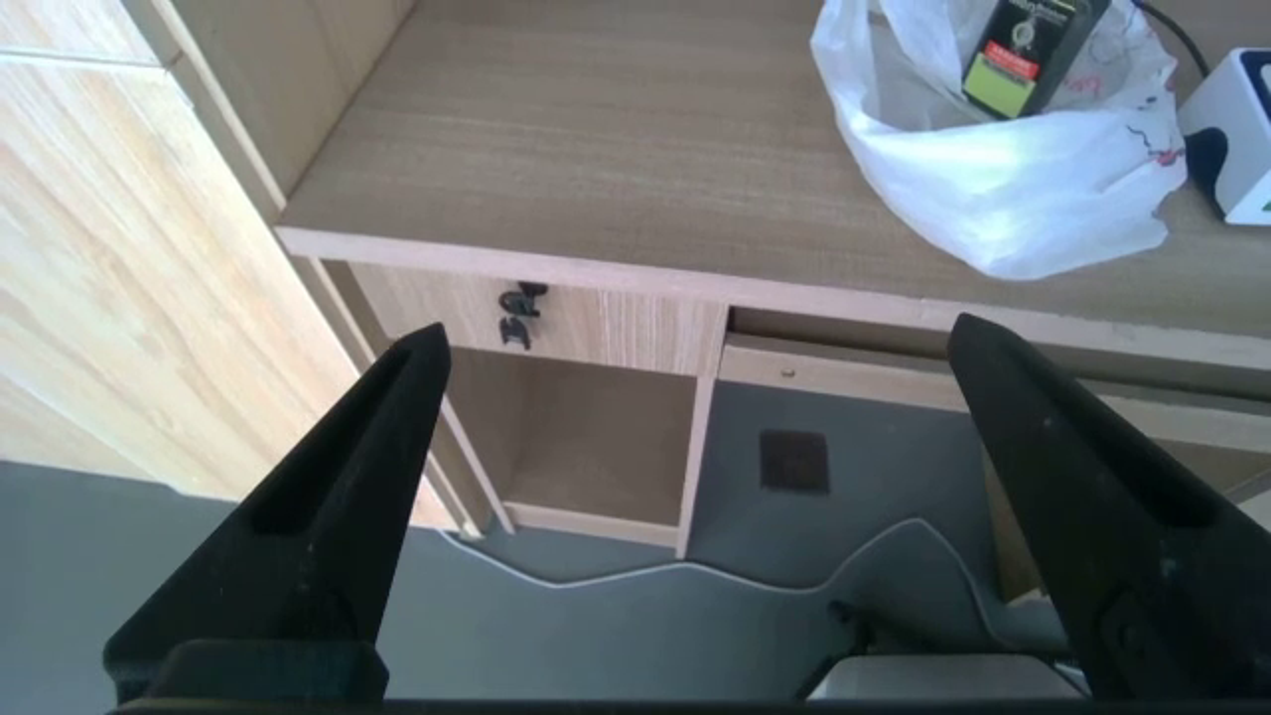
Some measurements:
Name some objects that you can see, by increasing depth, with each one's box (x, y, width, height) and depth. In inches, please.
- white plastic bag: [812, 0, 374, 280], 15.1 in
- wooden cabinet: [353, 264, 374, 111], 20.3 in
- wooden cabinet: [0, 2, 355, 497], 23.3 in
- wooden cabinet: [449, 350, 246, 196], 39.4 in

